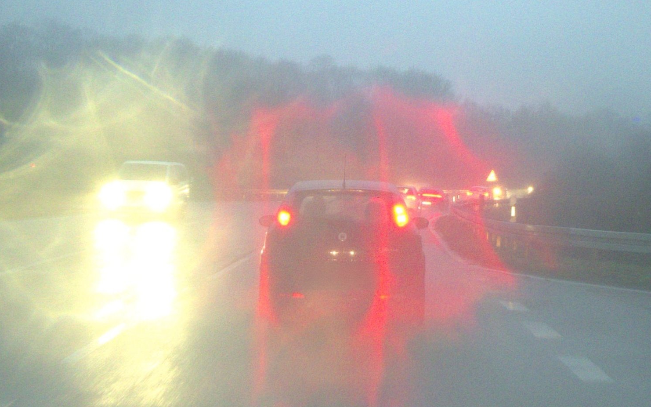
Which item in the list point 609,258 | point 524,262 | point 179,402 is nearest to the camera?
point 179,402

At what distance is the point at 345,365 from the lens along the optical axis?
13.7 meters

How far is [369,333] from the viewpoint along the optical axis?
13.7 m

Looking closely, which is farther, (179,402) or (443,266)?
(443,266)

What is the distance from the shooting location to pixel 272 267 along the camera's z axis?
13.6 metres

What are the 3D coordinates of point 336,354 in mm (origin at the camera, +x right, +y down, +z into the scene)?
(98, 1363, 13649)

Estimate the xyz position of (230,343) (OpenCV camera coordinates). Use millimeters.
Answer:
(-853, 1252, 13625)

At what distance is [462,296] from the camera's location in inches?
538

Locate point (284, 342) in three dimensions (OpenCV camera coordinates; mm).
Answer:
(-369, 1250, 13661)

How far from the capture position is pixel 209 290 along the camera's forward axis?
1386 centimetres

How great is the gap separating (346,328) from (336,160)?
1530 millimetres

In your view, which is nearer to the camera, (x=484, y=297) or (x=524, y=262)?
(x=484, y=297)

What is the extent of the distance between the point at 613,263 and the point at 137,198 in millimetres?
25210

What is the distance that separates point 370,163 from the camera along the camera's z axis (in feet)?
45.3

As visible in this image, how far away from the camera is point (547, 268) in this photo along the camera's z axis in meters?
26.1

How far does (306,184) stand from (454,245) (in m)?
1.49

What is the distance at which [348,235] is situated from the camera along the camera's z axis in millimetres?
13746

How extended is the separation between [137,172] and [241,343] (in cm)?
3443

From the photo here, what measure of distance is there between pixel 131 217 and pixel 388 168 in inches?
1351

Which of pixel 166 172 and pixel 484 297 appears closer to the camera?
pixel 484 297

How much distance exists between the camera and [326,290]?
45.0 ft

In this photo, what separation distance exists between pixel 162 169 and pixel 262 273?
3419 cm

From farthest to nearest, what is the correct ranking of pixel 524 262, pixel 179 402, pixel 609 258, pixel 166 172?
pixel 166 172
pixel 524 262
pixel 609 258
pixel 179 402
